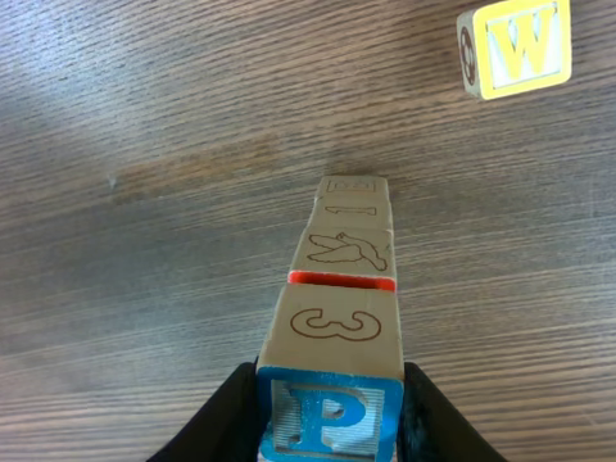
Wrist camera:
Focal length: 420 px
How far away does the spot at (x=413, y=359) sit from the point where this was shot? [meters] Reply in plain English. The camera is separated from the spot at (x=413, y=359) by 0.23 metres.
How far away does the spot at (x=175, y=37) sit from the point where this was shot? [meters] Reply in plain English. The camera is separated from the spot at (x=175, y=37) by 0.18 metres.
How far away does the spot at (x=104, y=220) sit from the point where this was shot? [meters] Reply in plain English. The camera is separated from the spot at (x=104, y=220) by 0.22 metres.
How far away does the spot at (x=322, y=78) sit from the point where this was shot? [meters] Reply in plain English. The camera is separated from the spot at (x=322, y=78) by 0.18 metres.
